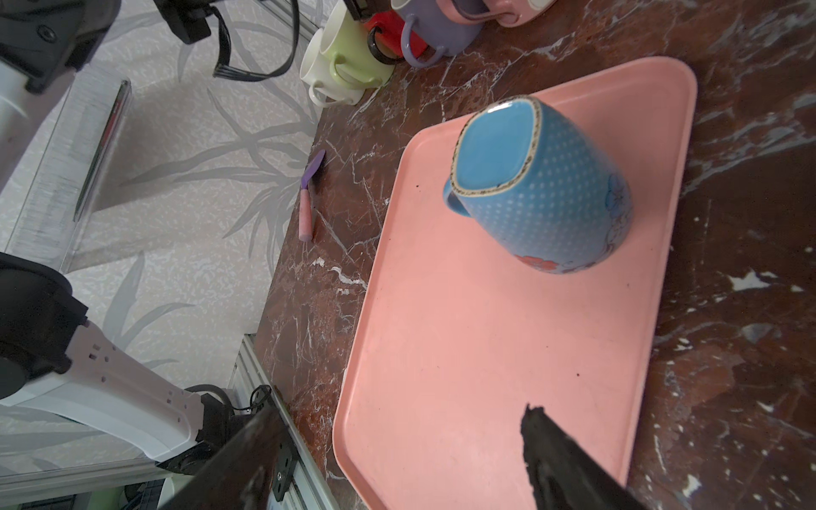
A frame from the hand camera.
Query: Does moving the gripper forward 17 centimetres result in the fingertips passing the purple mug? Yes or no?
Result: No.
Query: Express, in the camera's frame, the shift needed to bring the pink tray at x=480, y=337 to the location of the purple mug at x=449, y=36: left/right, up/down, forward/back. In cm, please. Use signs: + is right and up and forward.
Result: (-1.0, +30.2, +8.9)
